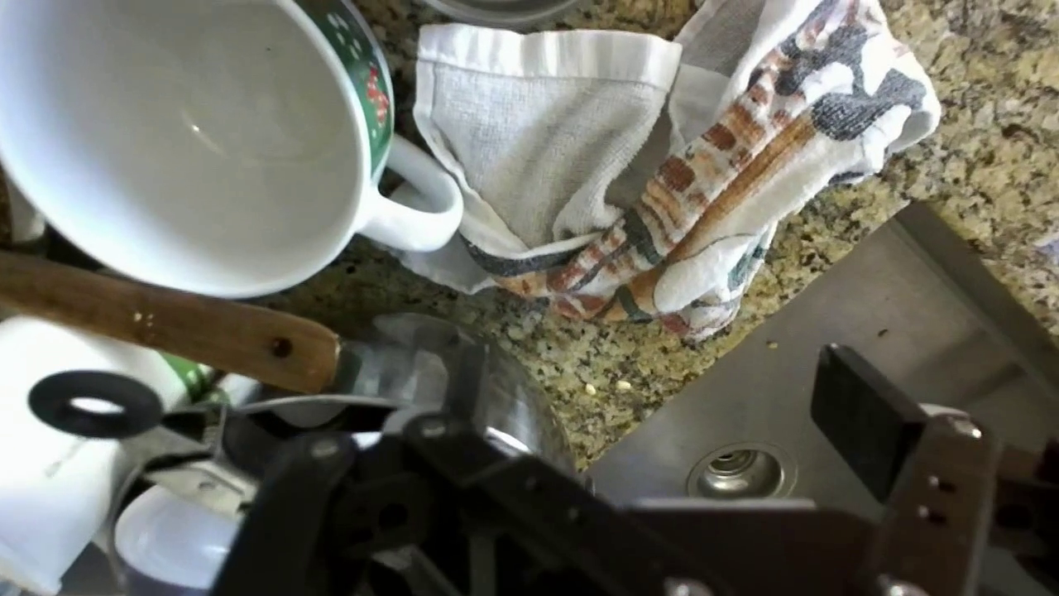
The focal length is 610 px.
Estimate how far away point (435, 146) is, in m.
0.260
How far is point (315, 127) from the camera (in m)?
0.265
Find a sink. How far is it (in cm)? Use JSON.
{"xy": [769, 390], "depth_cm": 57.8}
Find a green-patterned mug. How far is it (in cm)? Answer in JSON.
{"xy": [215, 148], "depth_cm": 26.3}
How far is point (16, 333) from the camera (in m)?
0.216
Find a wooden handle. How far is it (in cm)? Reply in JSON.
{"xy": [166, 319], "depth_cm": 21.4}
